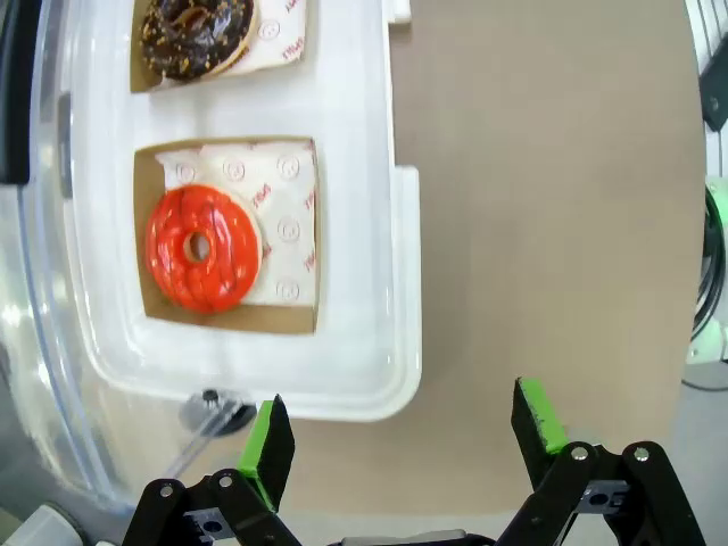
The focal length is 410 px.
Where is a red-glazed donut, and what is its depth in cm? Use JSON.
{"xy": [211, 283], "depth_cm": 26.0}
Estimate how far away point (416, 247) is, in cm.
27.4
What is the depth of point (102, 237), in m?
0.284
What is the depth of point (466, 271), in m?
0.285
